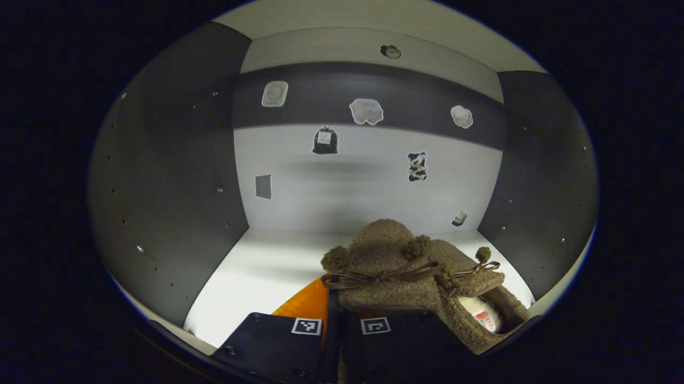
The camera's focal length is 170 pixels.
> What's the z-distance of the shelf at (256,277) from the camera?
Options: 183mm | 105mm | 60mm | 35mm
183mm
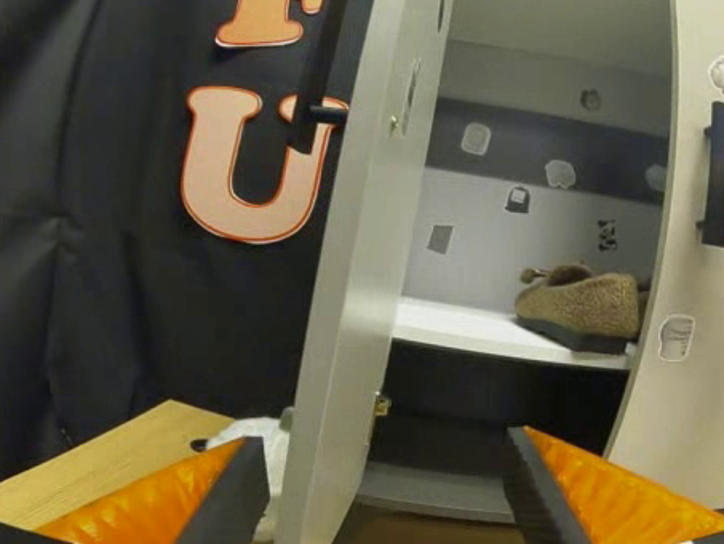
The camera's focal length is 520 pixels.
> What's the z-distance of the shoe cabinet at (547,10) from the camera?
Options: 179mm | 302mm | 509mm
509mm
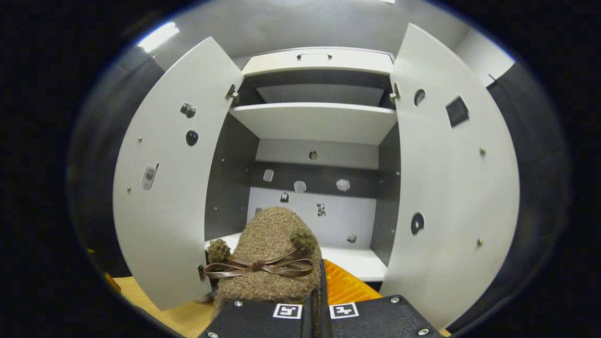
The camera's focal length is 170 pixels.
> What's the z-distance of the open shoe cabinet at (318,124) from the camera?
Options: 522mm | 761mm
522mm
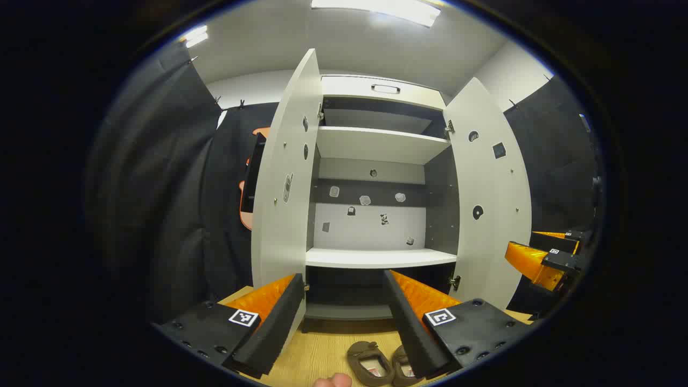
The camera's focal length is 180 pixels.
> What's the z-distance of the open shoe cabinet at (376,215) from the camera?
Options: 2292mm | 1261mm | 382mm | 694mm
694mm
